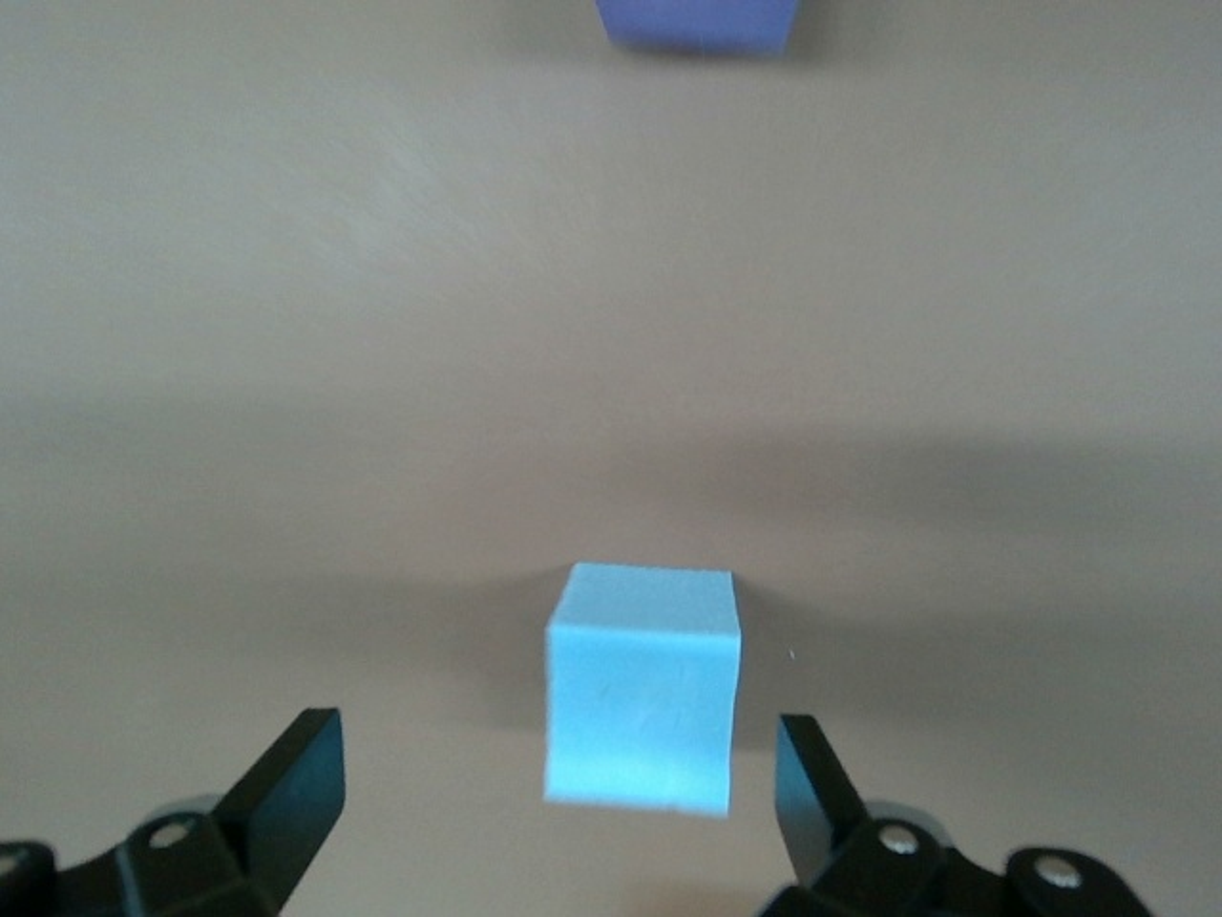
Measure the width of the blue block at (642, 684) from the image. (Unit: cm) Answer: roughly 5.7 cm
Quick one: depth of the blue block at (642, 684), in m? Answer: roughly 0.220 m
